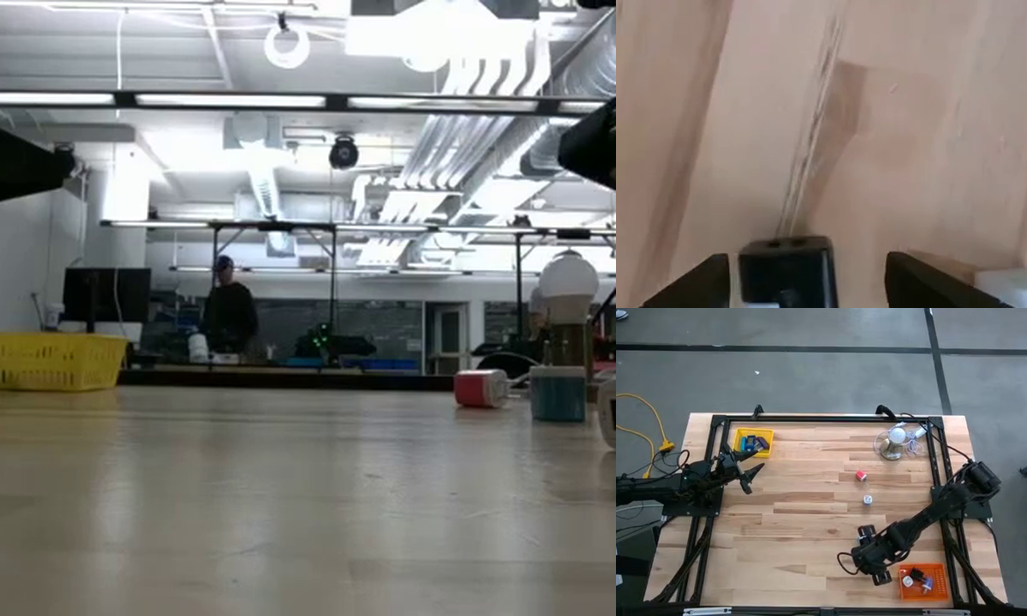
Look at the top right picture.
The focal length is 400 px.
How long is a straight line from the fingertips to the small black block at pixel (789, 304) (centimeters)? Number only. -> 2.8
